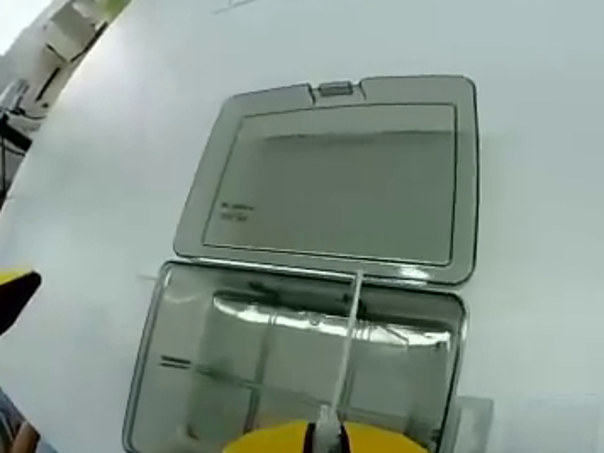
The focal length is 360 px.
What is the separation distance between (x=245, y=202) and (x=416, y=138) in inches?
4.14

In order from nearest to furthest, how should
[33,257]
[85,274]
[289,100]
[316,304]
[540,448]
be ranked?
1. [540,448]
2. [316,304]
3. [289,100]
4. [85,274]
5. [33,257]

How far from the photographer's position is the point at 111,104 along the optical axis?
1.464ft

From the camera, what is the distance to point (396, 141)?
0.195 metres

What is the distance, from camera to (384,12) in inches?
11.68

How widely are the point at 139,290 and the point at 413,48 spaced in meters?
0.296

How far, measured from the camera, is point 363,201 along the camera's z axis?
7.28 inches

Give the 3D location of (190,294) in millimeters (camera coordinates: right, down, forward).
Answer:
(-68, 40, 207)

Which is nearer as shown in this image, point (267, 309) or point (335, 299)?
point (335, 299)

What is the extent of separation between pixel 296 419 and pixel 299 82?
256 mm

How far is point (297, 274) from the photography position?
0.163 metres

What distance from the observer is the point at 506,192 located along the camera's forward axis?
0.600 feet

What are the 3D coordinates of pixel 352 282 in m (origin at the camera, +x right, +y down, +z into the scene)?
(0.021, 0.023, 0.148)

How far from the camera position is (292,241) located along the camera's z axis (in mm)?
187

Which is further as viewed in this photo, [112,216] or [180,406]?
[112,216]

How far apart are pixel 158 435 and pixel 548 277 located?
240 mm

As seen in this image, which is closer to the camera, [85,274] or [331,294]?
[331,294]

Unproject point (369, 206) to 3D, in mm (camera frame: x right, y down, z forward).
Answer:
(34, -11, 182)

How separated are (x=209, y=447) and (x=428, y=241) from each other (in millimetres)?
175

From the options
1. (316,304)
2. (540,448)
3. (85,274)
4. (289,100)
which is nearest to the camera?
(540,448)

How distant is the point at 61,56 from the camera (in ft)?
11.077

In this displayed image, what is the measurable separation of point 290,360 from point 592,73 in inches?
11.85

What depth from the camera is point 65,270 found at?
0.326 metres
